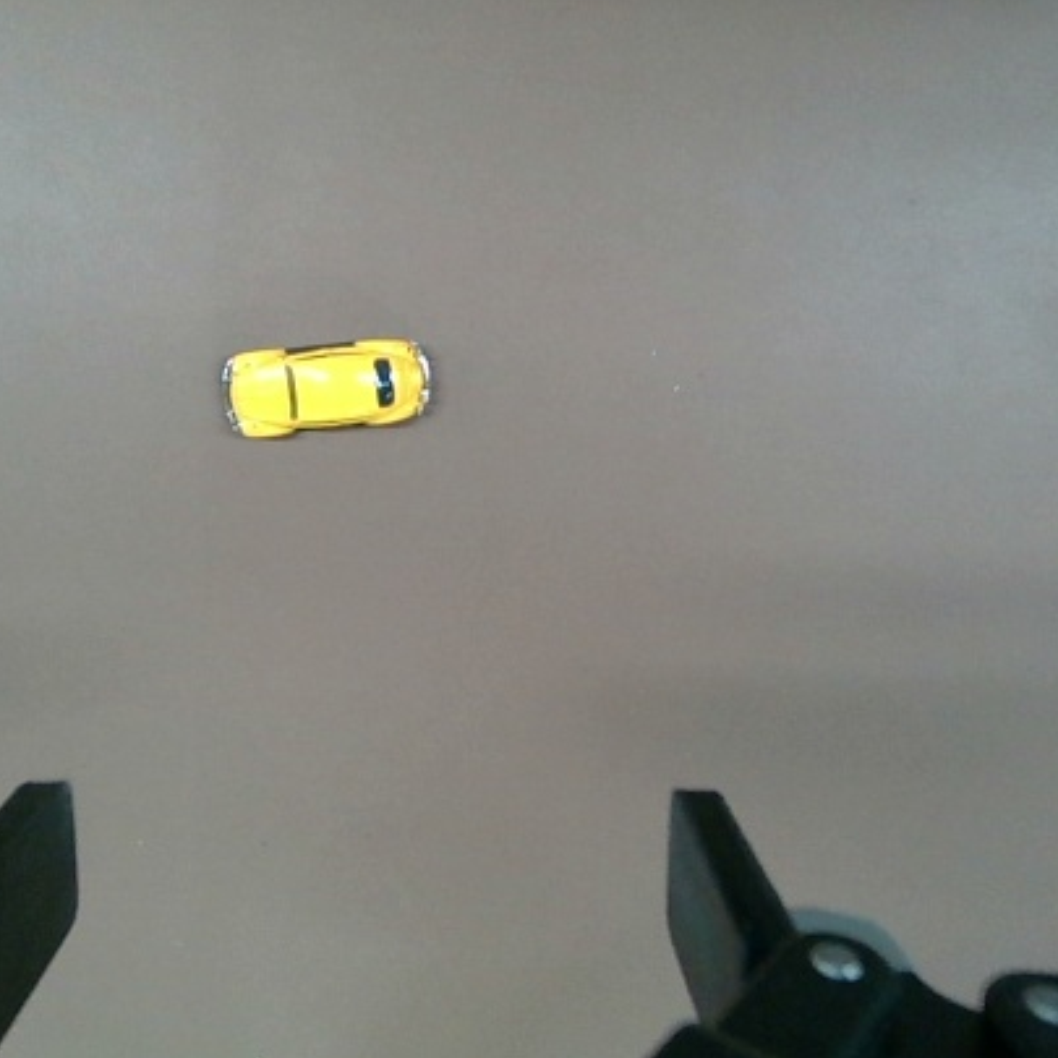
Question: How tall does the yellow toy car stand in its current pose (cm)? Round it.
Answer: ~3 centimetres.

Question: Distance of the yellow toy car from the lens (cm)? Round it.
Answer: ~54 centimetres.

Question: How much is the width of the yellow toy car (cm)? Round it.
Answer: ~4 centimetres.

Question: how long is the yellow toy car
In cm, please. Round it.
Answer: ~11 centimetres.

